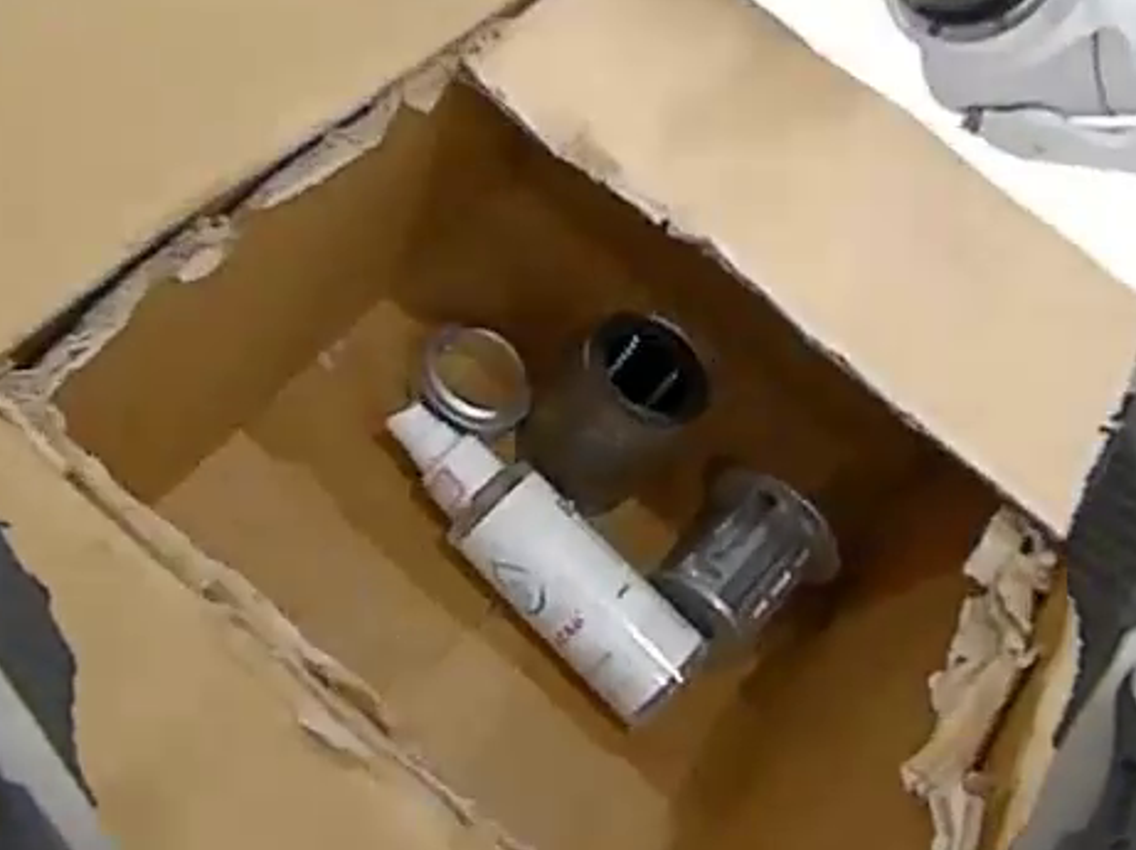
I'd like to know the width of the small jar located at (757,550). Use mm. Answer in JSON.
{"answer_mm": 45}
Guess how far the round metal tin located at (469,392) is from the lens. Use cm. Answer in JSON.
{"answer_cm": 45.4}
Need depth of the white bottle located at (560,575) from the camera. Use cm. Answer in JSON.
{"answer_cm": 40.6}
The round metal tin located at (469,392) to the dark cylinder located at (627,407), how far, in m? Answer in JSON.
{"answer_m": 0.076}
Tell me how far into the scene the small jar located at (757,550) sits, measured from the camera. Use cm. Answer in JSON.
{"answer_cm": 43.3}
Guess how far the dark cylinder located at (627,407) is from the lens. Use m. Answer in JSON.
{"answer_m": 0.404}
